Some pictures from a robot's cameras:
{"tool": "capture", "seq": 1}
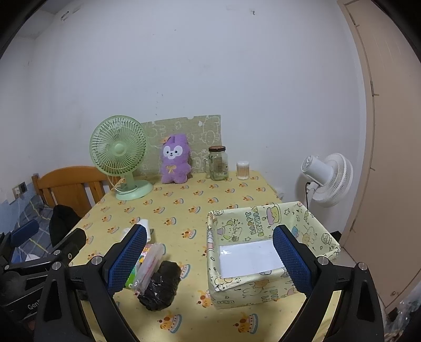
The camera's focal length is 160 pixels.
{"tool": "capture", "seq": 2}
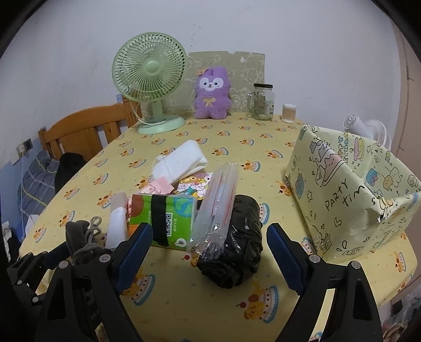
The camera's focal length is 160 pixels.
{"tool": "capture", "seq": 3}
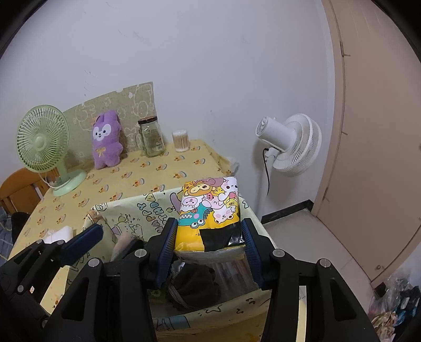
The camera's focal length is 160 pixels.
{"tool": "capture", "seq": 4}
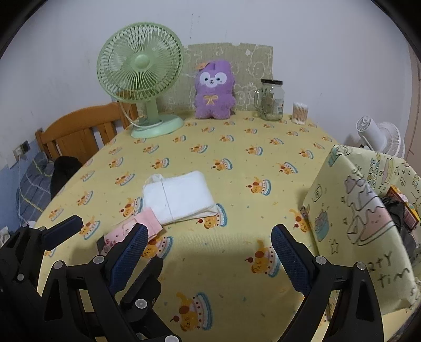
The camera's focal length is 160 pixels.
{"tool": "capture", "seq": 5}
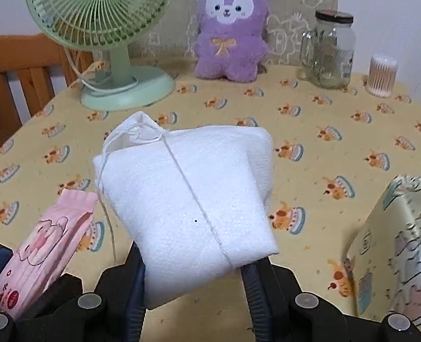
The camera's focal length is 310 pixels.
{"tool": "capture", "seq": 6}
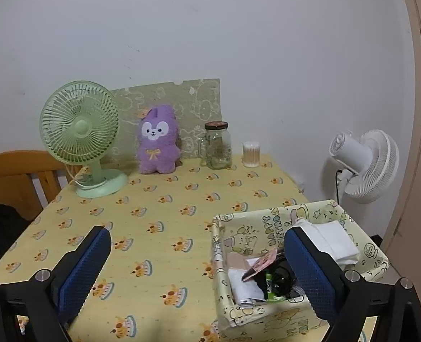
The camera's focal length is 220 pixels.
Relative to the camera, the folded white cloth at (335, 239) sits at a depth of 23.1 cm.
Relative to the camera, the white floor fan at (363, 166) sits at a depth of 65.7 cm.
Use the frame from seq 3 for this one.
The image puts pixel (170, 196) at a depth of 19.8 cm.
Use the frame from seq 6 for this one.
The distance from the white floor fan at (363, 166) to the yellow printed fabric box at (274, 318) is 71.0 cm.
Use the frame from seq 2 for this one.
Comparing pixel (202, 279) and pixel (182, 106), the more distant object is pixel (182, 106).
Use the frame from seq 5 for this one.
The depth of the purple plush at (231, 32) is 51.5 cm.
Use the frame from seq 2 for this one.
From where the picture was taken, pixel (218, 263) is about 12.1 cm away.
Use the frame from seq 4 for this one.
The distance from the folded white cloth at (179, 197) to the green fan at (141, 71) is 30.1 cm.
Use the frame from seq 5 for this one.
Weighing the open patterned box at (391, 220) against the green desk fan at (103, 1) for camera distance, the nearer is the open patterned box.
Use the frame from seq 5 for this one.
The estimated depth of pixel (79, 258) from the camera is 25.4 cm.
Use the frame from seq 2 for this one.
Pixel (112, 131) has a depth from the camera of 69.5 cm.
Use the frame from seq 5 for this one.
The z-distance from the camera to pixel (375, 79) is 51.3 cm.
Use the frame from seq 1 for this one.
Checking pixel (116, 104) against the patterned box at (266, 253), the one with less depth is the patterned box at (266, 253).
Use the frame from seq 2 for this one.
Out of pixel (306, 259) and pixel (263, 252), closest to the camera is pixel (306, 259).
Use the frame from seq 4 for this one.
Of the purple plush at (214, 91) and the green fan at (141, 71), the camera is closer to the green fan.
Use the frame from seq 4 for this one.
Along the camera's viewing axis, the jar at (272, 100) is 44.0 cm out.
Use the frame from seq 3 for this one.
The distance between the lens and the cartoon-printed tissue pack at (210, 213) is 12.0 cm.
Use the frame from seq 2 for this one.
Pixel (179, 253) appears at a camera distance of 15.8 cm.
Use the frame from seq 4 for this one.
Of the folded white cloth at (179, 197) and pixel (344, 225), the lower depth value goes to pixel (344, 225).
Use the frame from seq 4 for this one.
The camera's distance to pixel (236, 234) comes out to 17.2 cm.
